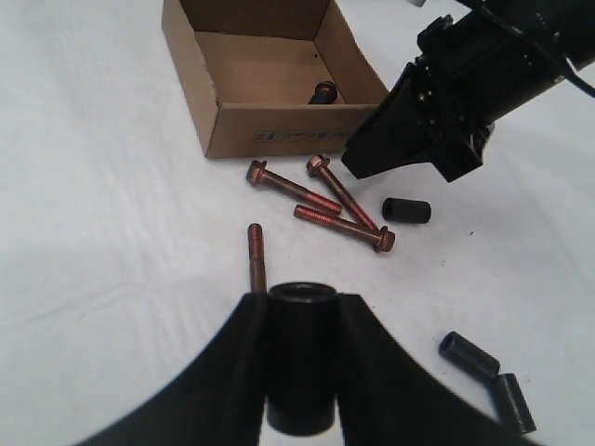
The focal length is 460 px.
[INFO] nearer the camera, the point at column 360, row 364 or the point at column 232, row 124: the point at column 360, row 364
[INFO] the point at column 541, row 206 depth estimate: 43 cm
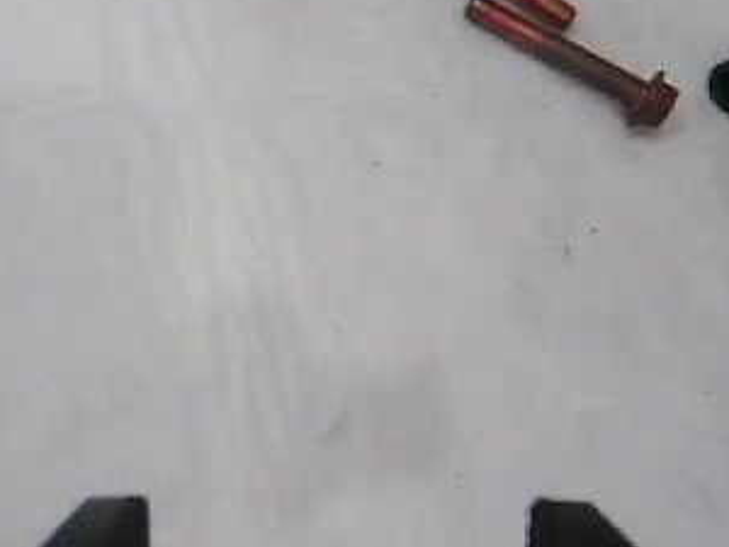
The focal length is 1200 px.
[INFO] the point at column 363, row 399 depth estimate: 34 cm
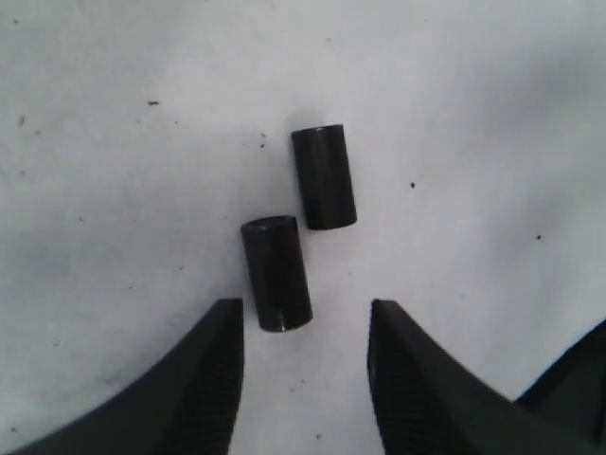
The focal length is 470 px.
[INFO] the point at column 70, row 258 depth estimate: 13 cm
